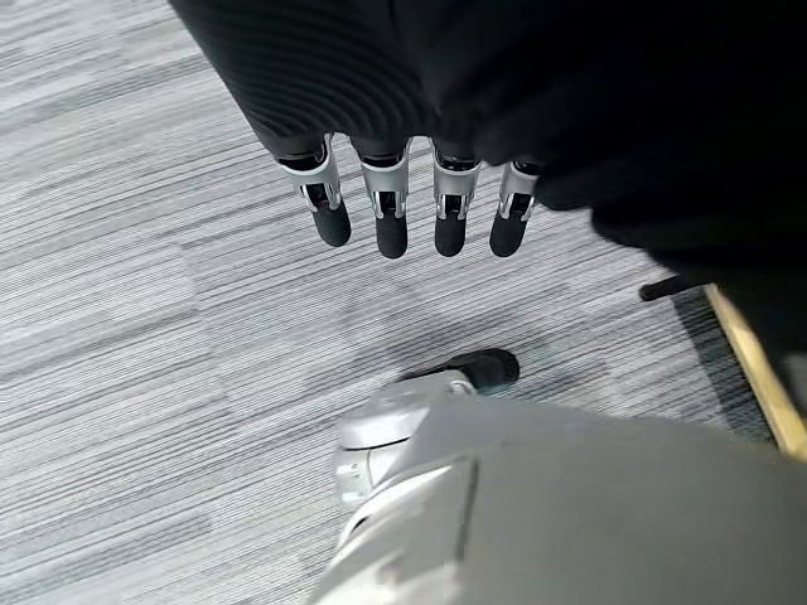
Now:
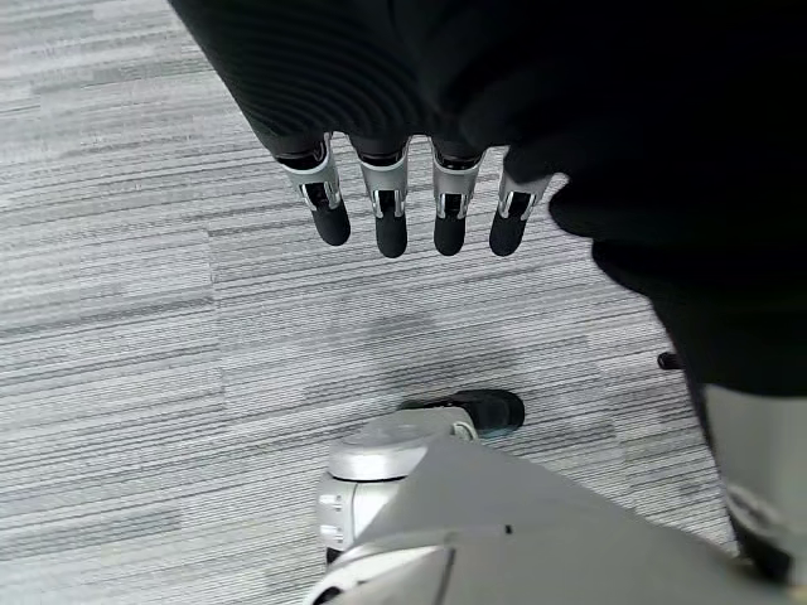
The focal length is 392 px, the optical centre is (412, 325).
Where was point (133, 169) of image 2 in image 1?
[94, 198]
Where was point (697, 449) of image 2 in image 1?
[692, 371]
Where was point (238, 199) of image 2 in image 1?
[204, 209]
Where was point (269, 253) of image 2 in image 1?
[244, 257]
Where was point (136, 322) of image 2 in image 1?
[129, 344]
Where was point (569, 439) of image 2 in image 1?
[566, 383]
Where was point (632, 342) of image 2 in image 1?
[611, 280]
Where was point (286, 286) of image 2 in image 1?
[267, 286]
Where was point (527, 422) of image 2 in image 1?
[523, 375]
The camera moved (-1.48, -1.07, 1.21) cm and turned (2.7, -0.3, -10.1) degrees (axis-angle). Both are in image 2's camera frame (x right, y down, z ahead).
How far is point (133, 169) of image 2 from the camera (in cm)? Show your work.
In image 1: (94, 198)
Lens distortion: small
Without the rotation = (94, 198) rotated by (-2.7, 0.3, 10.1) degrees = (128, 166)
Shift in x = 128 - 133 = -5 px, too small to triangulate
Depth ≈ 53.7 cm
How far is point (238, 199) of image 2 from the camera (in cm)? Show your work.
In image 1: (204, 209)
Lens distortion: small
Without the rotation = (204, 209) rotated by (-2.7, 0.3, 10.1) degrees = (231, 195)
Shift in x = 231 - 238 = -7 px, too small to triangulate
Depth ≈ 54.1 cm
